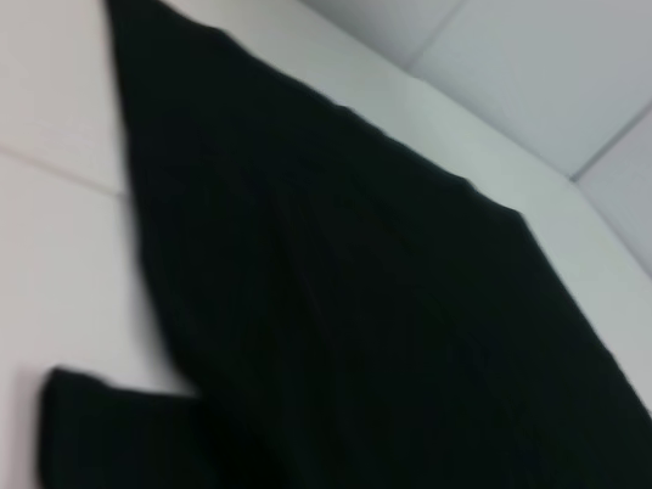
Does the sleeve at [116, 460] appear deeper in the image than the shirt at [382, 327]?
nope
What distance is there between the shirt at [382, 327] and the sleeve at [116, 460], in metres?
0.225
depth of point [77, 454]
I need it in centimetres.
25.1
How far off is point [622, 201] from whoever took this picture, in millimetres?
1193
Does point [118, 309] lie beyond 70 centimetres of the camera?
nope
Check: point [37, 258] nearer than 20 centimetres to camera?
nope
